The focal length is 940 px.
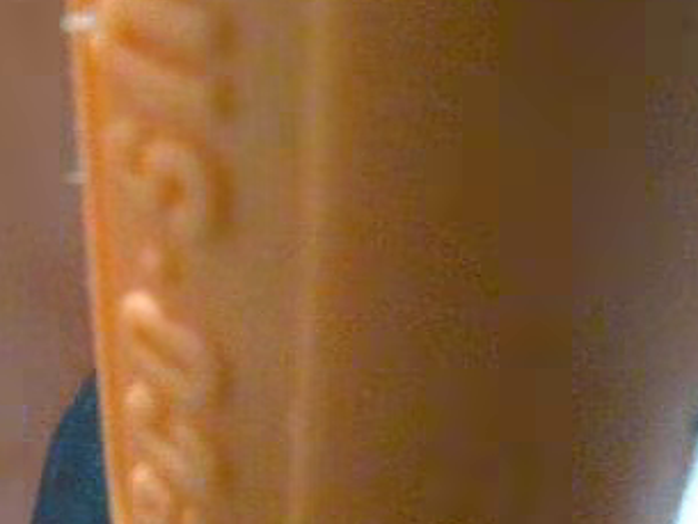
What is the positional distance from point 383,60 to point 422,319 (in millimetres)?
15

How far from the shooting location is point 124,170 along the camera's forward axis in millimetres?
57

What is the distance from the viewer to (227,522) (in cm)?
6.5

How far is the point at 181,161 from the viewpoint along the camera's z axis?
5.4 cm

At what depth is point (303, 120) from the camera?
0.05 metres

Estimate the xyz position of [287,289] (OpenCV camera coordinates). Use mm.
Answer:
(-4, 2, 55)

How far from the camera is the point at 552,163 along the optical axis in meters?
0.05

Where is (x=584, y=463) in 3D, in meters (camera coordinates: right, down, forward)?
(0.014, 0.012, 0.060)

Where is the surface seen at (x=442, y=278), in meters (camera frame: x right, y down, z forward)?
(0.005, 0.001, 0.052)

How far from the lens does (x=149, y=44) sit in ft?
0.17

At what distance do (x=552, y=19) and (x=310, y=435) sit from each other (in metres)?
0.03

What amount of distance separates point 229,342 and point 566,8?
2.8cm

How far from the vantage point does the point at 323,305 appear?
2.13 inches

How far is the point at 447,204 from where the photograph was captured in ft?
0.16

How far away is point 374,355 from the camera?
0.06 meters
